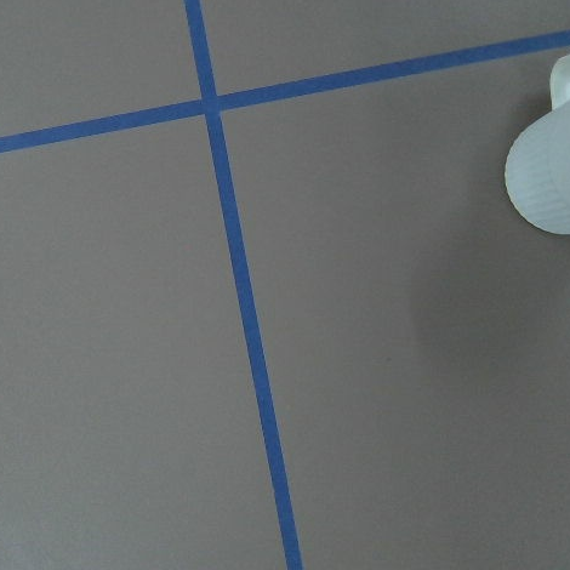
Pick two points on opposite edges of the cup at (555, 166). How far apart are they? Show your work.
Real size ≈ 10.3 cm
Opposite edges: (555, 64), (555, 233)
Size in pixels = 233 − 64 = 169 px
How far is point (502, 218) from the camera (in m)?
0.363
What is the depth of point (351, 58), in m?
0.363
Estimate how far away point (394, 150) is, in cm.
36.4
